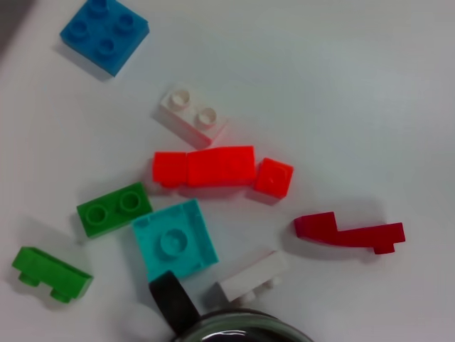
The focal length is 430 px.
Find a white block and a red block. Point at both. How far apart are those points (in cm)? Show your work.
White block: at (180, 102), depth ≈ 21.1 cm
Red block: at (275, 174), depth ≈ 20.8 cm
Difference across the image ≈ 5.7 cm
Depth difference = 21.1 − 20.8 = 0.3 cm
Total distance = √(difference across the image² + depth difference²) = √(5.7² + 0.3²) = 5.7 cm
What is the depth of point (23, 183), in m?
0.205
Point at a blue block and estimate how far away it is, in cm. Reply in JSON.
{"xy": [104, 31], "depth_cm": 21.2}
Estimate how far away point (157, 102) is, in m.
0.218
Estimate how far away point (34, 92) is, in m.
0.214
